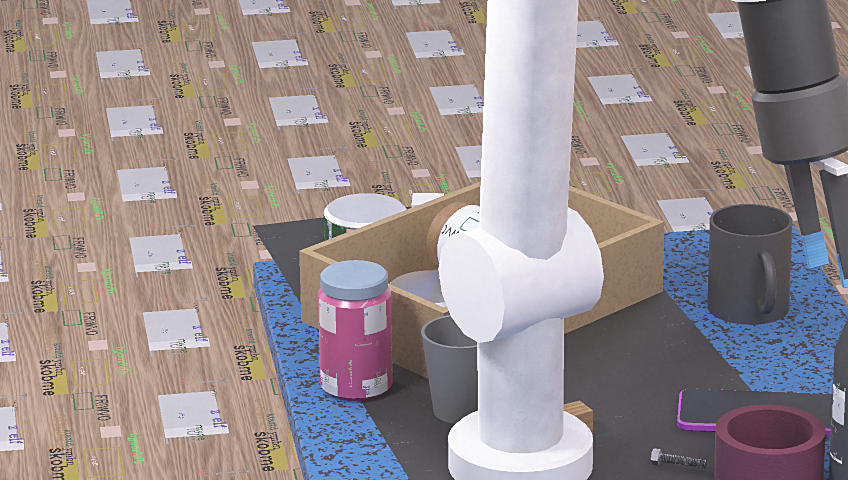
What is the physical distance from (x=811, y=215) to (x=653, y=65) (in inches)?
156.80

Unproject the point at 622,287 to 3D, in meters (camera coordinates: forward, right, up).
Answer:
(3.214, 0.193, -0.046)

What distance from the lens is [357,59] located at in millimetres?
6520

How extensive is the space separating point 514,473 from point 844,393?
29.1 centimetres

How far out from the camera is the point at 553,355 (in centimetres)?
284.7

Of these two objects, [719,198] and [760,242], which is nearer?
[760,242]

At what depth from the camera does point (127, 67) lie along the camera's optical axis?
649.2 cm

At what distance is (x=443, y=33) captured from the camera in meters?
6.651

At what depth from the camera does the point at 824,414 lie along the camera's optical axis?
2.992 meters

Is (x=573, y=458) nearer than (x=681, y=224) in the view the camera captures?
Yes

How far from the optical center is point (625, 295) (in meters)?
3.221

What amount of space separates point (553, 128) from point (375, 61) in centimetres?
377.8

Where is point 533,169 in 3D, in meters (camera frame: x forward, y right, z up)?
(2.756, 0.091, 0.059)

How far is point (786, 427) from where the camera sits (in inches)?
114.82

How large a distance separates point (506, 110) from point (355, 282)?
0.330 m

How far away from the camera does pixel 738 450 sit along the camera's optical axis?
2.847 m

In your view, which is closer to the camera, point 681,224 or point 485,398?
point 485,398
